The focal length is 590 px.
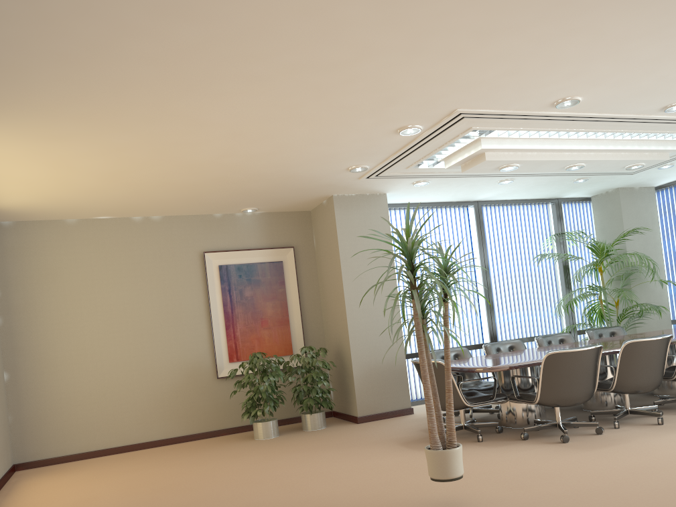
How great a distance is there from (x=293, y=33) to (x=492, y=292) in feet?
22.4

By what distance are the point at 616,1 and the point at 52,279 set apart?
6.67 metres

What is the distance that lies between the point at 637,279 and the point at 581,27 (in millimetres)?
6819

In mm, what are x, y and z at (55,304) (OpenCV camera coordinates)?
(-3534, 639, 7375)

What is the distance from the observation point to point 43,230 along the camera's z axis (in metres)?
7.47

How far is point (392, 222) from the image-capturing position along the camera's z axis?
9.06 meters

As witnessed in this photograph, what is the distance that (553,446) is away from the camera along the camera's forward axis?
5170 mm

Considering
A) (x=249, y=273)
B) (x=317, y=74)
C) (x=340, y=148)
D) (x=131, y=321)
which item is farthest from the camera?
(x=249, y=273)

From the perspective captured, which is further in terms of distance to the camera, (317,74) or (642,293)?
(642,293)

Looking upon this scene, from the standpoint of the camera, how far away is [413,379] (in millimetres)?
8809

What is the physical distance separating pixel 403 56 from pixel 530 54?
94 cm

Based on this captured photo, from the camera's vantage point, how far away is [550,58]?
4.45 m

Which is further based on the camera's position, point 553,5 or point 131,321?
point 131,321

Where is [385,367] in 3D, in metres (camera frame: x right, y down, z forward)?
(0.64, 1.53, 7.83)

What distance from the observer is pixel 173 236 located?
26.4 ft

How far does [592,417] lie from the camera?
6.03 meters

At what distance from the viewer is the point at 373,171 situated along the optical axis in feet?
22.8

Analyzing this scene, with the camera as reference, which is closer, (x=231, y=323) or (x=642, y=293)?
(x=231, y=323)

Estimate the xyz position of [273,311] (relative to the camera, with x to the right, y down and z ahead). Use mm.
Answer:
(-919, 816, 8316)

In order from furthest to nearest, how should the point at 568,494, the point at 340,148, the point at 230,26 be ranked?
the point at 340,148, the point at 568,494, the point at 230,26

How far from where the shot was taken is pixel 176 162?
5.82m

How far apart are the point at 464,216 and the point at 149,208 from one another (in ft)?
16.0

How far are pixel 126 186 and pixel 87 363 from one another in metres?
2.48
